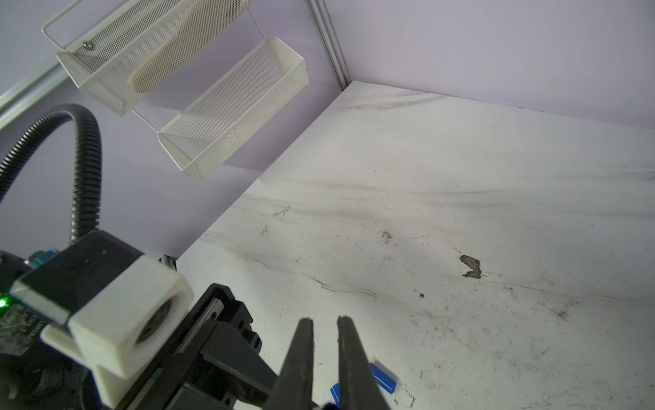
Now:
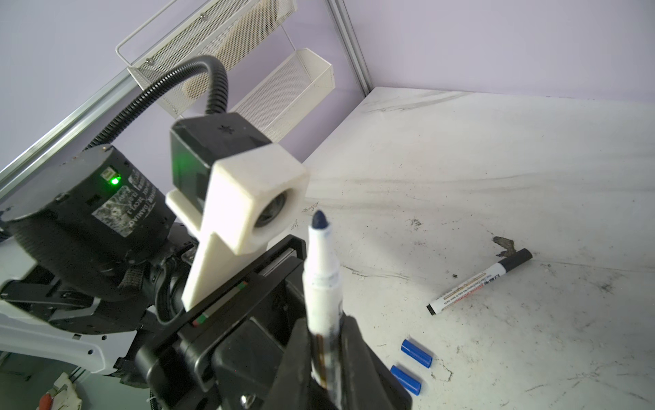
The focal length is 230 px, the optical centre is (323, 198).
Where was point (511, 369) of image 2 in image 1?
[470, 397]
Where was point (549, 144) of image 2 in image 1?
[518, 159]
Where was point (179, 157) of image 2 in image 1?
moved
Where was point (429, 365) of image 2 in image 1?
[392, 390]
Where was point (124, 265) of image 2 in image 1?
moved
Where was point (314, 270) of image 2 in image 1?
moved
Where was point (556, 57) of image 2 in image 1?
[530, 69]
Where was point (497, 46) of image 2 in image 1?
[474, 52]
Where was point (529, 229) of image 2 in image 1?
[495, 249]
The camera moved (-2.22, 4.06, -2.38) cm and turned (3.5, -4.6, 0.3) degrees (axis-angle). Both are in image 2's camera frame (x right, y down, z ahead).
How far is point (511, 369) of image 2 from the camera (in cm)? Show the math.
In image 1: (470, 397)
Lens distortion: small, but non-square pixels can throw off triangulation
Depth ~ 23.7 cm
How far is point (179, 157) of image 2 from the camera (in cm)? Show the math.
In image 1: it moved, so can't triangulate
Depth ~ 7.7 cm
